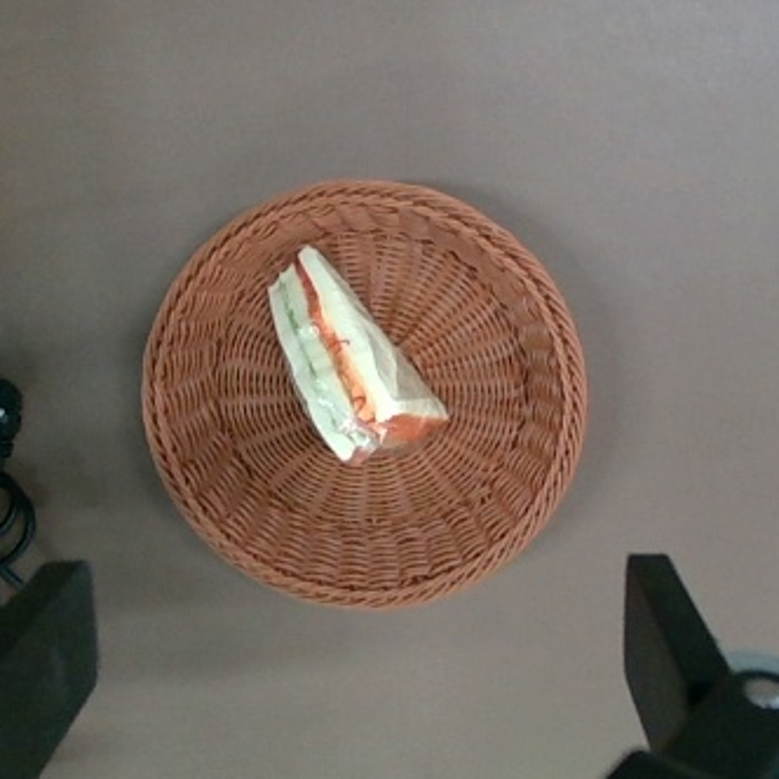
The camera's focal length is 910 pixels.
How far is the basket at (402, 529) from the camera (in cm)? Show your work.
True size ≈ 29.3 cm
Opposite edges: (144, 394), (585, 394)
Size in the image = 585 - 144 = 441 px
Depth = focal length × true size / size in the image = 910 × 29.3 / 441 = 60.5 cm
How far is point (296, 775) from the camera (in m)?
0.699
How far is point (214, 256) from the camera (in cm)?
59.4
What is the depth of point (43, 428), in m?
0.654
